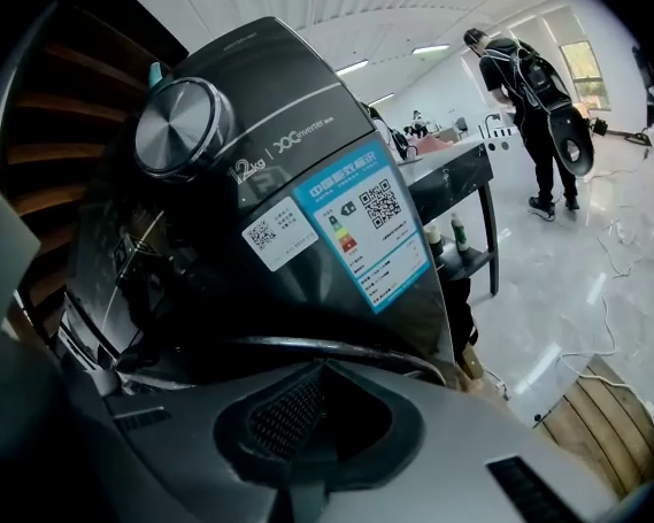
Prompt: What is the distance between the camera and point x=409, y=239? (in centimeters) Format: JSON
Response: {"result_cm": 13.0}

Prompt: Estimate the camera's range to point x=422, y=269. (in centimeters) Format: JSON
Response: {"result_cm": 14.2}

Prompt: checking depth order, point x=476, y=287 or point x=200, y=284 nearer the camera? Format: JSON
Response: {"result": "point x=200, y=284"}

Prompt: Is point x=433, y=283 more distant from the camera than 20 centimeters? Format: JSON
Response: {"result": false}

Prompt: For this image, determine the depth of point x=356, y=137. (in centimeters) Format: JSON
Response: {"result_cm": 10.2}

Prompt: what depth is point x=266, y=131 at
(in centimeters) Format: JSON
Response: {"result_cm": 8.9}

